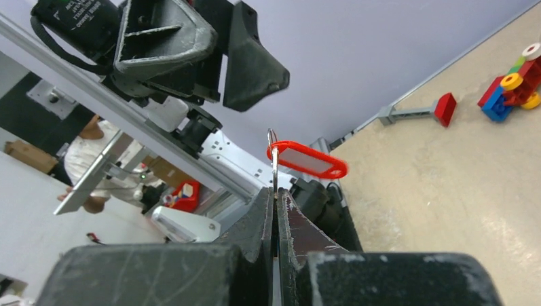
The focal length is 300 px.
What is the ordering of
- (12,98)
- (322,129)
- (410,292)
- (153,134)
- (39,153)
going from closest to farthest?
(410,292) < (153,134) < (322,129) < (12,98) < (39,153)

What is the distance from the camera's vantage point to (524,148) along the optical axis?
0.443m

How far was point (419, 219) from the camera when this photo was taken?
498mm

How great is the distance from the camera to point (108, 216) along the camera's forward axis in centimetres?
266.4

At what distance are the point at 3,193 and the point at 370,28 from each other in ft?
8.970

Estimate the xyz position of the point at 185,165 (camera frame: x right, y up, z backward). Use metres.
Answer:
(-0.269, -0.041, -0.943)

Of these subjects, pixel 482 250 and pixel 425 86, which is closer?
pixel 482 250

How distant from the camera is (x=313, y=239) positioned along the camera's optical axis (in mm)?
82

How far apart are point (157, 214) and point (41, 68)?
0.443 meters

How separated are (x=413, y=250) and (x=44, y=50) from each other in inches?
32.15

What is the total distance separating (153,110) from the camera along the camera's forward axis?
1.656 feet

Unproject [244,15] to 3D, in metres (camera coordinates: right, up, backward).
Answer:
(-0.023, 0.122, -0.263)

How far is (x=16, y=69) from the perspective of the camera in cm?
260.3

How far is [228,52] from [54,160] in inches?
115.62

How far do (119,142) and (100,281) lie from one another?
4.092 feet

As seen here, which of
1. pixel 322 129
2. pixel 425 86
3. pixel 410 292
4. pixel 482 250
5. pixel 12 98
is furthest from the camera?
pixel 12 98

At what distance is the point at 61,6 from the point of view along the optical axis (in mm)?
249

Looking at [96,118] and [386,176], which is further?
[96,118]

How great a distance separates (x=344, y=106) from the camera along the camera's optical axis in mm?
782

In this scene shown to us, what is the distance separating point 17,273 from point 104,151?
1.562 m

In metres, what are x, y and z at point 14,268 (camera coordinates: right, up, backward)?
(-1.696, -0.765, -1.969)

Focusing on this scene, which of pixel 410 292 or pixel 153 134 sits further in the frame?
pixel 153 134

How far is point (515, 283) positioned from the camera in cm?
35.6
